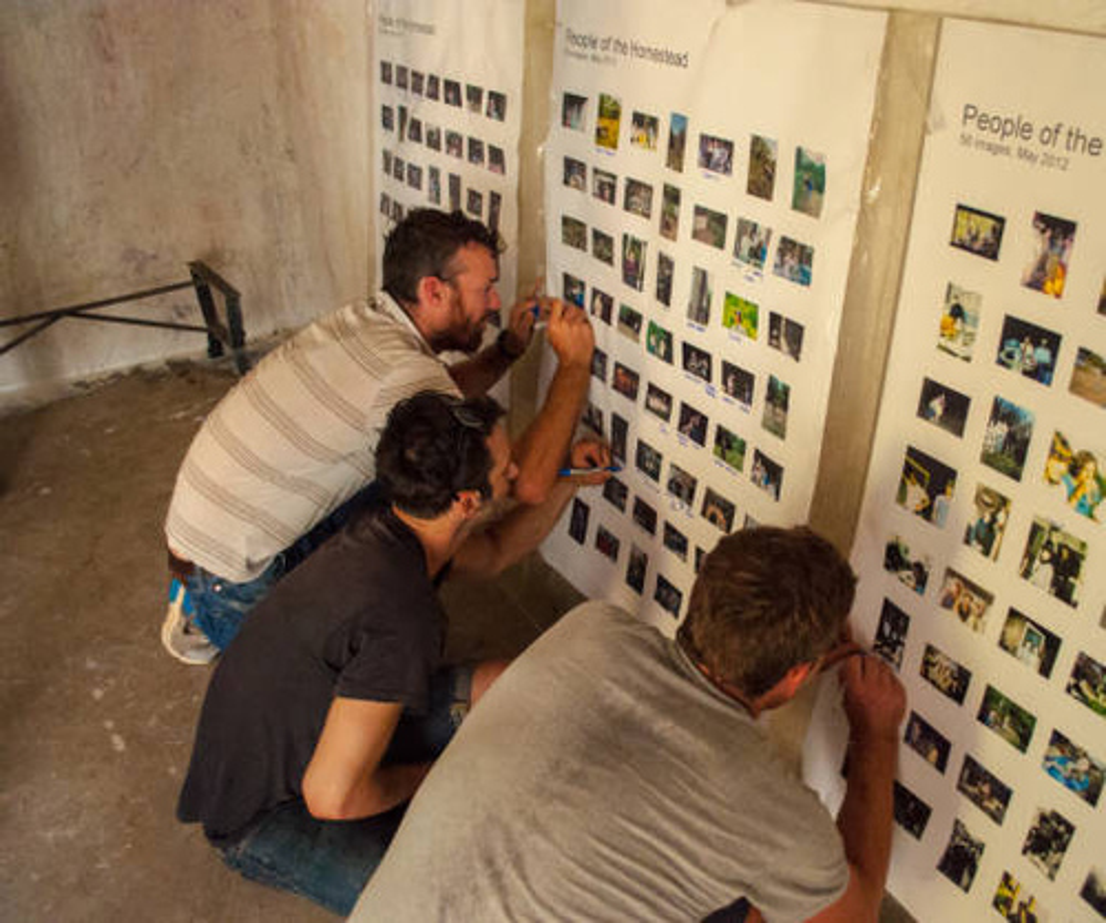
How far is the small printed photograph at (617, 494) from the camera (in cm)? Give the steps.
Edges: (616, 477), (616, 508)
Physical size: about 6.7 cm
Size in pixels = 508 - 477 = 31 px
Focal length: about 990 px
Distance = focal length * physical size / size in pixels = 990 * 6.7 / 31 = 214.0 cm
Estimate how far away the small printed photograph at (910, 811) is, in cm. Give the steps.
Edges: (896, 782), (918, 839)
Physical size: about 10.2 cm
Size in pixels = sqrt((918 - 896)^2 + (839 - 782)^2) = 61 px
Distance = focal length * physical size / size in pixels = 990 * 10.2 / 61 = 165.5 cm
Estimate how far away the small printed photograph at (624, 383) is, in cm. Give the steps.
Edges: (615, 362), (635, 400)
Physical size: about 8.8 cm
Size in pixels = sqrt((635 - 615)^2 + (400 - 362)^2) = 43 px
Distance = focal length * physical size / size in pixels = 990 * 8.8 / 43 = 202.6 cm
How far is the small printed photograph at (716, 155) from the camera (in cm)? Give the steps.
Edges: (716, 136), (716, 173)
Physical size: about 5.9 cm
Size in pixels = 173 - 136 = 37 px
Distance = focal length * physical size / size in pixels = 990 * 5.9 / 37 = 157.9 cm
